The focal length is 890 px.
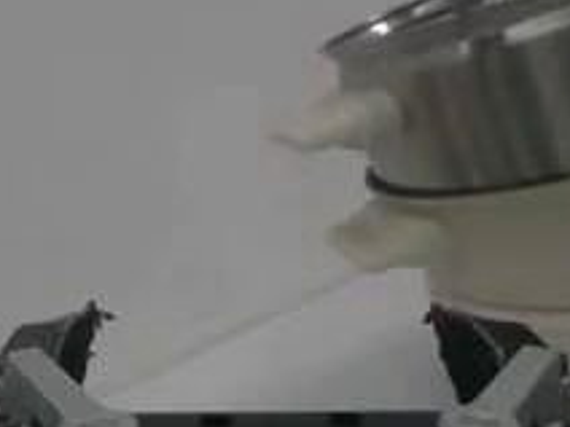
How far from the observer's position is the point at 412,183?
386 millimetres

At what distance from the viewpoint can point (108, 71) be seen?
67.6 centimetres

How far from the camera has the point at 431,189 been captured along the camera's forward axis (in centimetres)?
37.5

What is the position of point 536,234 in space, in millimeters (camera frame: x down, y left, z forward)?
(7, -94, 345)

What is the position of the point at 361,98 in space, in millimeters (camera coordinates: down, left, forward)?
(-50, -33, 386)

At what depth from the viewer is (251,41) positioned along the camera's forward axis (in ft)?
2.34

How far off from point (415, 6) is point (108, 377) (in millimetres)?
380

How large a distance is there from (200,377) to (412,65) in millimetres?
388

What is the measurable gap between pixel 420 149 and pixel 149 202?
36.8 centimetres

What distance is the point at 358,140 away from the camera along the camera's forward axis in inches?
15.15

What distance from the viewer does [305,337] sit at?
2.246ft

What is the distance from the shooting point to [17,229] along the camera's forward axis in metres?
0.67

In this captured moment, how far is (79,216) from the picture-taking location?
2.239 ft

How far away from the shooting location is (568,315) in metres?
0.35

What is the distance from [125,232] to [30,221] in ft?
0.24

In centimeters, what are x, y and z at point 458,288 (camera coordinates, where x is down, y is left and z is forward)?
(3.1, -7.2, 38.7)

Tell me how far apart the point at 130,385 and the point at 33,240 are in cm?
13.9
